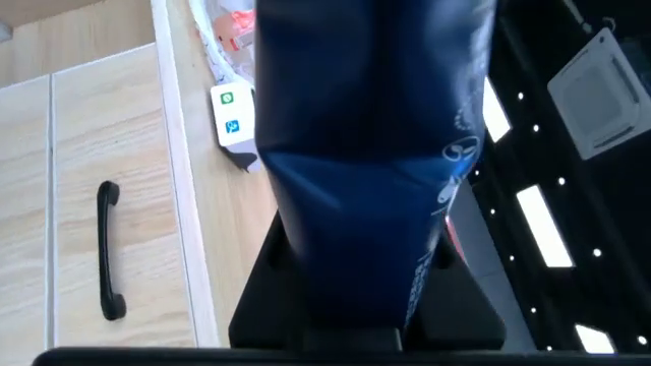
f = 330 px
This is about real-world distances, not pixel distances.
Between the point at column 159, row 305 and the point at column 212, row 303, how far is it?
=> 4.5 cm
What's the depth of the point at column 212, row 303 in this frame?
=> 28.7 cm
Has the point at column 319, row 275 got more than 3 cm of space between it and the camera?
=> Yes
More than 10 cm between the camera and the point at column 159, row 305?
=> Yes
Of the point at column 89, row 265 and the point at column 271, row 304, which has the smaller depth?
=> The point at column 271, row 304
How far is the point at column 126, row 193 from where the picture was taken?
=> 32.3 cm
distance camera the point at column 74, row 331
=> 28.6 cm
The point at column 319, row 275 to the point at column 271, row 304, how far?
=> 1.8 cm
